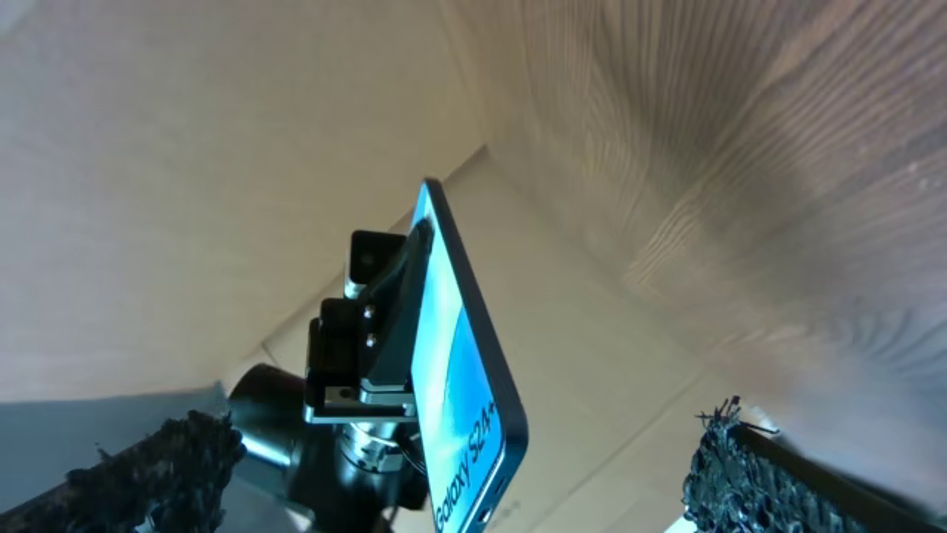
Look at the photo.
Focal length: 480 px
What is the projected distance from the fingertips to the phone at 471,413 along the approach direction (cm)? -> 4.1
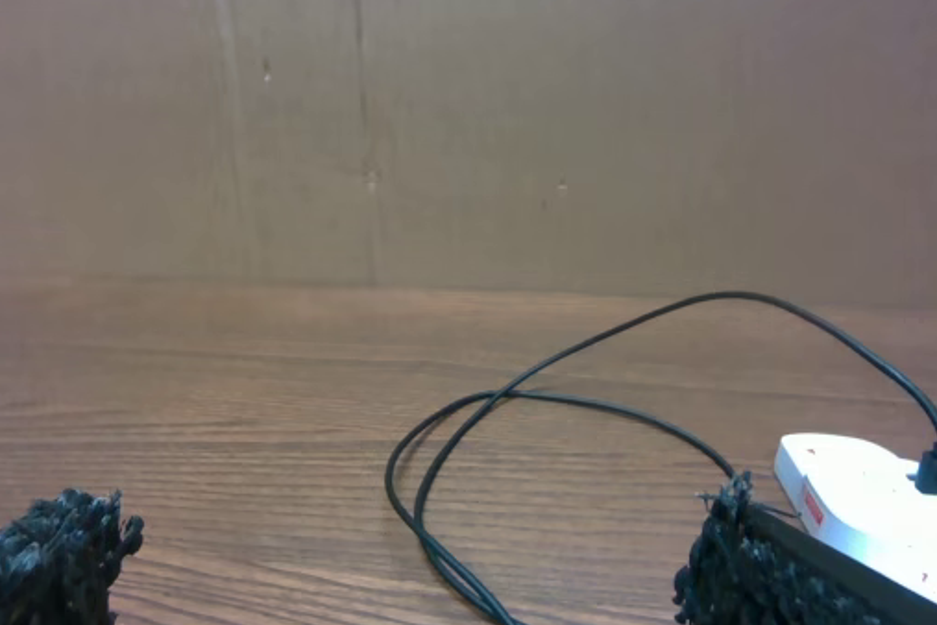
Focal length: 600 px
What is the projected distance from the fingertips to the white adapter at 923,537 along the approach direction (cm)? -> 11.9
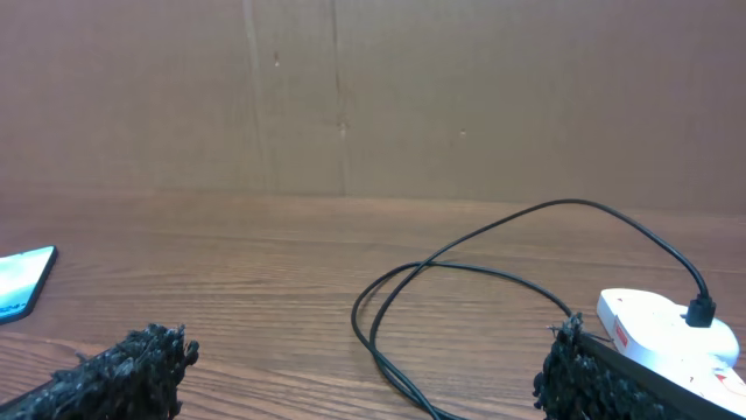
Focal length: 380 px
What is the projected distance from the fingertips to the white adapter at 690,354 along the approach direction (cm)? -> 11.9
